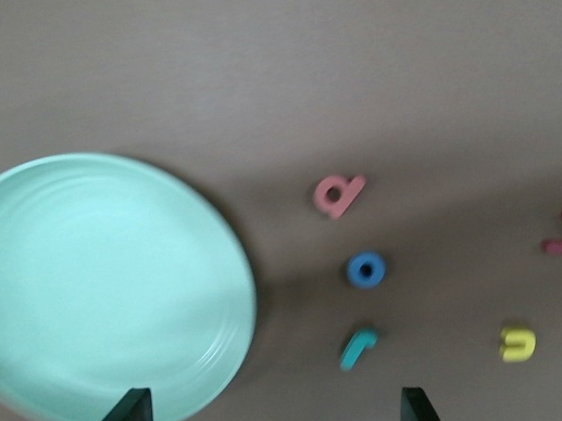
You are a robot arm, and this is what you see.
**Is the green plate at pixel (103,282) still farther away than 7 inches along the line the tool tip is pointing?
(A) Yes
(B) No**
(B) No

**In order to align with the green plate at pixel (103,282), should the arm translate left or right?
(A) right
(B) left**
(B) left

